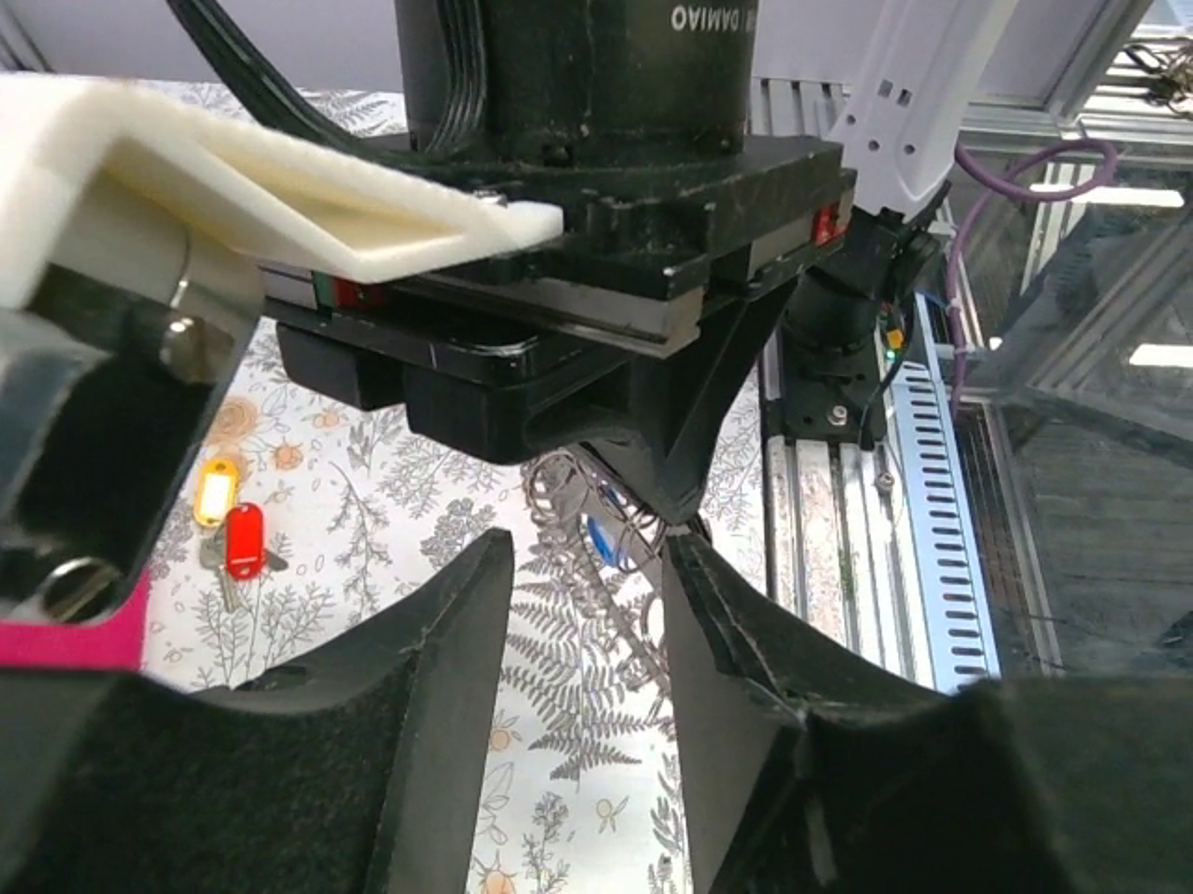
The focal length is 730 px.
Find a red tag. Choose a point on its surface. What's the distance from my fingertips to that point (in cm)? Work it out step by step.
Where the fingertips would meet: pixel (582, 547), depth ≈ 14.9 cm
Red tag: pixel (246, 520), depth ≈ 44.7 cm
Ahead = object depth - fingertip depth = 44.7 - 14.9 = 29.8 cm
Right of the fingertips ≈ -21.6 cm
Down from the fingertips ≈ 2.1 cm
Distance = √(ahead² + right² + down²) = √(29.8² + (-21.6)² + 2.1²) = 36.9 cm
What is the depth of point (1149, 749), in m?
0.03
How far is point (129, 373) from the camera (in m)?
0.06
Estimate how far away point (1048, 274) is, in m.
0.58
